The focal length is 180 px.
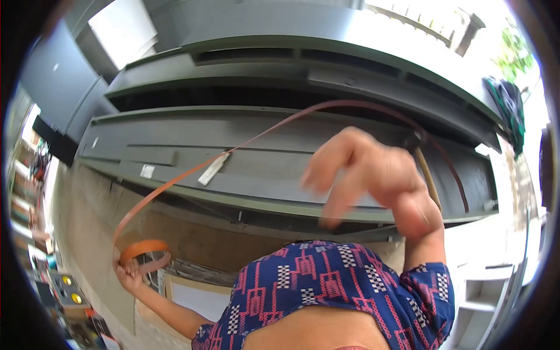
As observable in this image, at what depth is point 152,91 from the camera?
845 millimetres

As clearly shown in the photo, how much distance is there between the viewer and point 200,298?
0.712 m

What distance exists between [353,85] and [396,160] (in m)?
0.347

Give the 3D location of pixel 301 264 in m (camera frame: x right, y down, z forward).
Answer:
(0.033, 0.157, 0.255)

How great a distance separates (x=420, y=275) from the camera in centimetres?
15.7

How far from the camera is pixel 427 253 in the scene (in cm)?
18.5

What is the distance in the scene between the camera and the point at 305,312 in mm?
165

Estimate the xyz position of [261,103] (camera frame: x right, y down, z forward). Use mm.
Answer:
(-80, -254, 685)

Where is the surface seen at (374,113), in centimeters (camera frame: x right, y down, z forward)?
(26.0, -14.6, 43.5)

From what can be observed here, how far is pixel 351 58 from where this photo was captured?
0.371 meters

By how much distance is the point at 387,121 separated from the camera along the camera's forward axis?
0.440 metres

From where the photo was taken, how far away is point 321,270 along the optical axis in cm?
23.1

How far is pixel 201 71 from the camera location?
1.932ft
